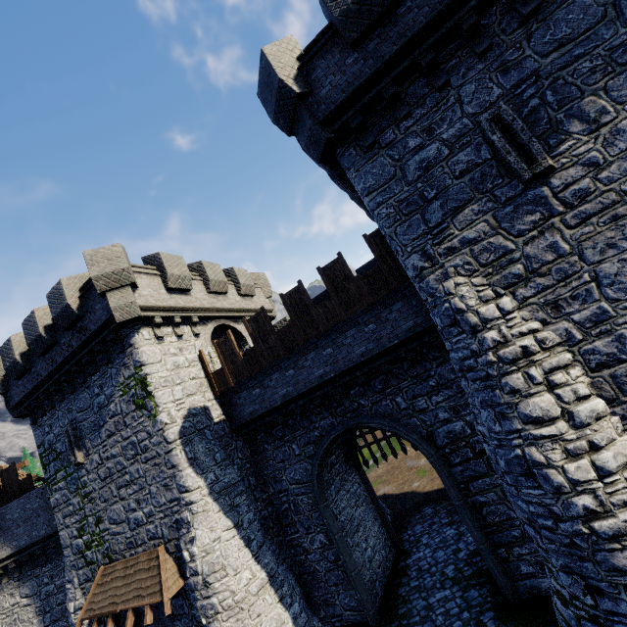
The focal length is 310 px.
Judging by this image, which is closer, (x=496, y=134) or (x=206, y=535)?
(x=496, y=134)

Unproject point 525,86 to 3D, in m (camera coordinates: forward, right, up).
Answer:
(6.74, 4.56, 4.87)

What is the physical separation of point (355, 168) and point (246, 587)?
1347cm

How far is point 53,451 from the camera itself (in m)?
15.1

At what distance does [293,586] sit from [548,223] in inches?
566

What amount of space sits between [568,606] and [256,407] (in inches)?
412

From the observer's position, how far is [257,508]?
12.7 meters

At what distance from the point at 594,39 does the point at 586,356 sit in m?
6.30

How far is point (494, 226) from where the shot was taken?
22.9 feet

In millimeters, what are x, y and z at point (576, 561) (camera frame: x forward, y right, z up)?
(5969, 5008, -4728)

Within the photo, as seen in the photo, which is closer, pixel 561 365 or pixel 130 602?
pixel 561 365

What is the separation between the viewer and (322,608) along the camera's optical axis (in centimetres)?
1238

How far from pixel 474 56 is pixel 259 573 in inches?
637

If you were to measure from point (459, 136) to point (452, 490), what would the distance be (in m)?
10.3

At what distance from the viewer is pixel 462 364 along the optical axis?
7.34m

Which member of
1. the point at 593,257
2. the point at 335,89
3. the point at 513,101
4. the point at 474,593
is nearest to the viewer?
the point at 593,257

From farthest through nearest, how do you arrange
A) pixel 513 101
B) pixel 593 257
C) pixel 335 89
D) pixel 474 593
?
pixel 474 593 → pixel 335 89 → pixel 513 101 → pixel 593 257

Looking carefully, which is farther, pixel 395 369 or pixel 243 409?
pixel 243 409

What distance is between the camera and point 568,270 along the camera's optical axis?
6.40 metres

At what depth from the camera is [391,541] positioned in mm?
14945

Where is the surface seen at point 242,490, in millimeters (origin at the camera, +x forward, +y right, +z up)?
(12375, -2804, -6980)

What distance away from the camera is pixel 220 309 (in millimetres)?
16734

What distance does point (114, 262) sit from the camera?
12.4 m
